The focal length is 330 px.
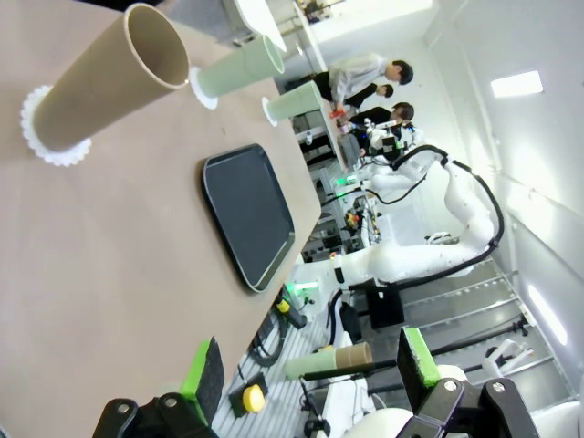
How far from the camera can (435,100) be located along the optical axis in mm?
4622

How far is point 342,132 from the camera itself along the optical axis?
107.04 inches

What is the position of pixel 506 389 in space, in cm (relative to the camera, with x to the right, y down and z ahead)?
(6.3, 4.9, 7.5)

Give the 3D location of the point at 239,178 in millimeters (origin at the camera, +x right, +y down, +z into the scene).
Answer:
(-106, -93, 665)

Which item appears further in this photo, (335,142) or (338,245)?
(338,245)

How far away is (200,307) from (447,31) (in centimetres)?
476.8

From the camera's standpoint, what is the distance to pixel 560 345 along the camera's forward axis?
2.386 m

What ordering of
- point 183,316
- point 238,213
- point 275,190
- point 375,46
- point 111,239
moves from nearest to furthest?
1. point 111,239
2. point 183,316
3. point 238,213
4. point 275,190
5. point 375,46

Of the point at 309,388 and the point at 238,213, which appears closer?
the point at 238,213

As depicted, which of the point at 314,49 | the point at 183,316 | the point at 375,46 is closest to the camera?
the point at 183,316

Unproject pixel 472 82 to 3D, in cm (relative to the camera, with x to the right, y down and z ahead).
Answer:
(230.2, -180.6, 354.5)

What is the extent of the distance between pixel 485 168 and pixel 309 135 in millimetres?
2909

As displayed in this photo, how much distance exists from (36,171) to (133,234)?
14.3 centimetres

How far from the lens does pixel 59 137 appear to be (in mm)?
256

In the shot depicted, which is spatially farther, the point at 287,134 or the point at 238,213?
the point at 287,134

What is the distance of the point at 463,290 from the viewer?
13.561 ft

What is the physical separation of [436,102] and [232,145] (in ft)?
16.148

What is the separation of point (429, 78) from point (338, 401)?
5004mm

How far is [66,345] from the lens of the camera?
0.238m

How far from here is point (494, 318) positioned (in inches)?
134.11

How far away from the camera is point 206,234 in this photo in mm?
510

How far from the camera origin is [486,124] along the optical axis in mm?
3522

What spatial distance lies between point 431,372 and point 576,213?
10.431ft
